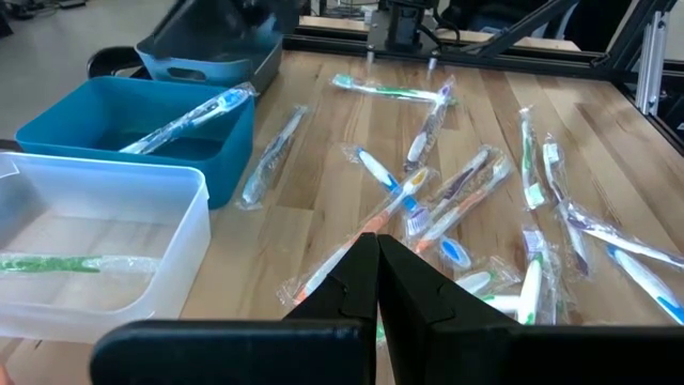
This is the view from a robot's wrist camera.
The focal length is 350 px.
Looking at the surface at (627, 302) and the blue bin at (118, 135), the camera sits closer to the surface at (627, 302).
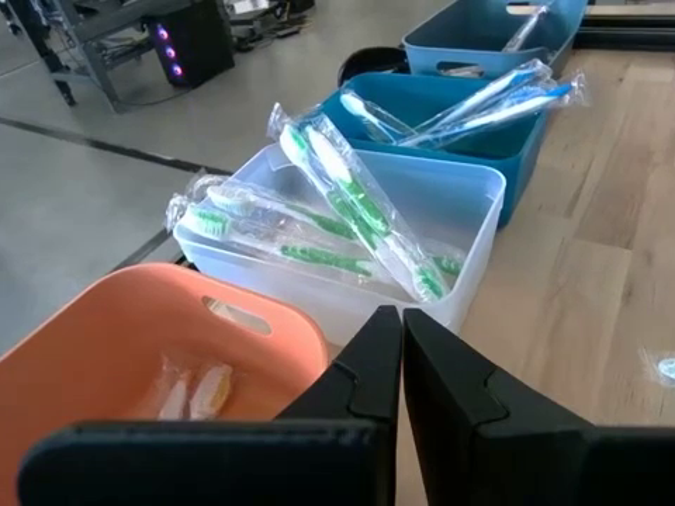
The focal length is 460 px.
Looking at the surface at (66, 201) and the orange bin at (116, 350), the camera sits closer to the orange bin at (116, 350).
